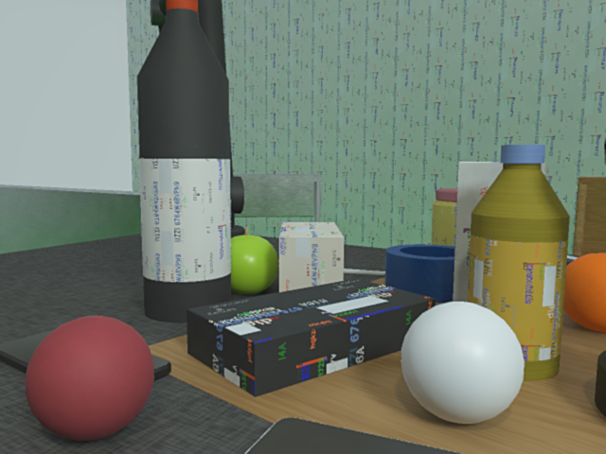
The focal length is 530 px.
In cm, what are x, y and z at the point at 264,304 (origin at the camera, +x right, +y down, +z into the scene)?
(-3.1, 6.3, 43.0)

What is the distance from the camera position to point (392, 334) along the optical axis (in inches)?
16.57

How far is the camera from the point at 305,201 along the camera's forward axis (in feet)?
7.274

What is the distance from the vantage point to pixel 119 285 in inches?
25.64

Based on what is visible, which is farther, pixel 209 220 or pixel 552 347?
pixel 209 220

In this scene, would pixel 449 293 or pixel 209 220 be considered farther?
pixel 449 293

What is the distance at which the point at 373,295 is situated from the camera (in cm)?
45.9

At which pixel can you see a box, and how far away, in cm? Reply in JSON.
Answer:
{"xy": [301, 332], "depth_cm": 36.2}

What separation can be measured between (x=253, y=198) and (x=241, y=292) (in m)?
1.608

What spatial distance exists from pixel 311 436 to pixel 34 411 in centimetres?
14.4

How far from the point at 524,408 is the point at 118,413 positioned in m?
0.242

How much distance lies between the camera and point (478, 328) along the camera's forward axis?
29.0cm

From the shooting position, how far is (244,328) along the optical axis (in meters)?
0.366

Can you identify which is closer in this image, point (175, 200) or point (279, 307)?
point (279, 307)

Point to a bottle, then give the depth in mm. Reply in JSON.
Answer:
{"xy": [184, 169], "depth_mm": 484}

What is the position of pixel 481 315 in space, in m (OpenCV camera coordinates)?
(0.101, 0.050, 0.299)

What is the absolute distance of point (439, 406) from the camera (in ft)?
0.960

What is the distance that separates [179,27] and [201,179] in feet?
0.467

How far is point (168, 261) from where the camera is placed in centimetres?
49.5
